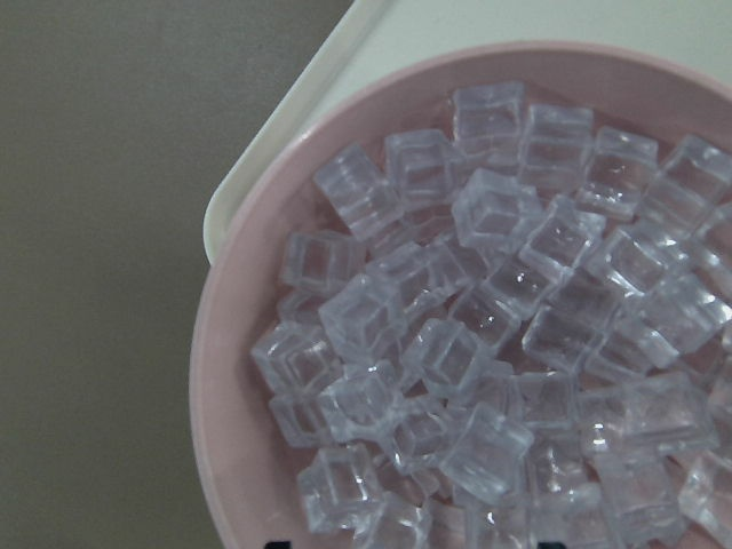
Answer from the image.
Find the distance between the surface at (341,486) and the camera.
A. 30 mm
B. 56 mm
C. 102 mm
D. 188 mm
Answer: D
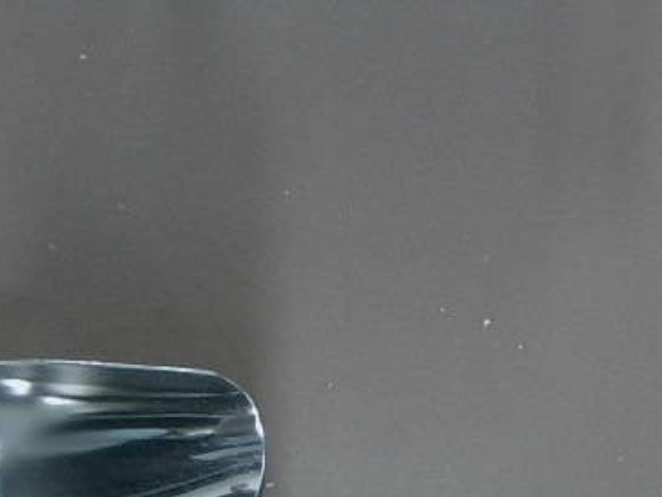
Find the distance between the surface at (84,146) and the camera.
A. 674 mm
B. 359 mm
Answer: B
